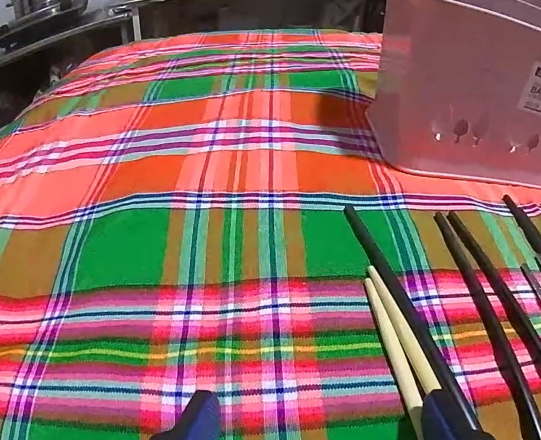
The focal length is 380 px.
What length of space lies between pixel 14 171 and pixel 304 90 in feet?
0.767

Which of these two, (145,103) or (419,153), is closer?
(419,153)

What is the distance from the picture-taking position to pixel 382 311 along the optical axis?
5.68 inches

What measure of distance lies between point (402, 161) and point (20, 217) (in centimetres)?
23.5

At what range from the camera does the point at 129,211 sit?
0.191 metres

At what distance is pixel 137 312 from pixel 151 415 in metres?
0.047

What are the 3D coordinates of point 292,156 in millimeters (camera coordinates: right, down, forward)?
(12, -38, 225)

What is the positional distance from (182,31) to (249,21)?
28.3cm

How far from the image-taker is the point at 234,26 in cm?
145.8

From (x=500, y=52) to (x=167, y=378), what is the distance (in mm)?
225

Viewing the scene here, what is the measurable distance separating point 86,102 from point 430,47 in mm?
286

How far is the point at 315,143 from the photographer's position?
0.237m

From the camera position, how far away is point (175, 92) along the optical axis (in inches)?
12.01

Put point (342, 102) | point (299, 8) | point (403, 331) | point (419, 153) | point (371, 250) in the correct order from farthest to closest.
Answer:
point (299, 8) → point (342, 102) → point (419, 153) → point (371, 250) → point (403, 331)

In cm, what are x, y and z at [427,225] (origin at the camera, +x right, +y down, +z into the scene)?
(8.1, 0.1, 18.5)

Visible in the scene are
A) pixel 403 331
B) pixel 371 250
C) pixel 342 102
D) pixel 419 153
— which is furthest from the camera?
pixel 342 102

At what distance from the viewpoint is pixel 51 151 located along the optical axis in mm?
249

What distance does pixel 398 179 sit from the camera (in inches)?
8.30

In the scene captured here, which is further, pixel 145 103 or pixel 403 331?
pixel 145 103

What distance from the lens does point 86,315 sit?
0.145 metres

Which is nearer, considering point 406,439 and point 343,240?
point 406,439

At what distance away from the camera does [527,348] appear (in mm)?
127

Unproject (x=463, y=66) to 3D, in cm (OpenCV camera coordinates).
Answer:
(10.1, -9.0, 17.8)
